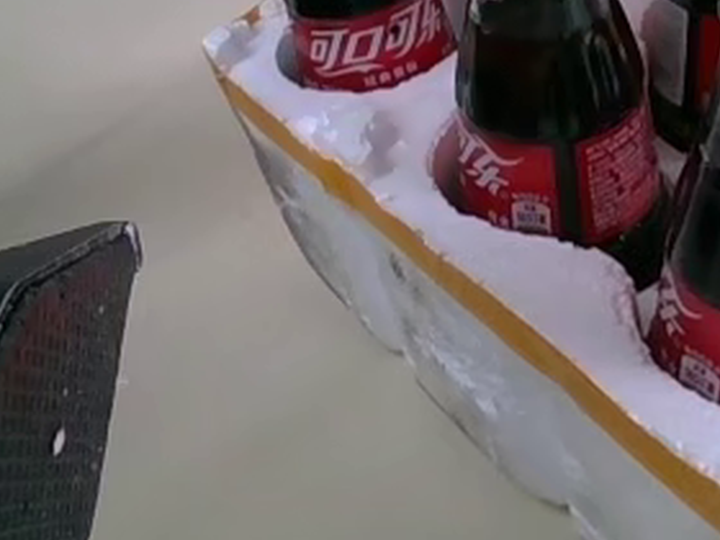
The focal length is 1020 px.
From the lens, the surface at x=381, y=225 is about 27.2 centimeters away.
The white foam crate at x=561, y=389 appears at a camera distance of 22.4 centimeters.
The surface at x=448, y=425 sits 32.6 centimeters from the camera.
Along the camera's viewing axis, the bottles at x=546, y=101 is 23.8 centimeters out.
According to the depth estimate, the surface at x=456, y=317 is 26.2 centimeters from the camera.
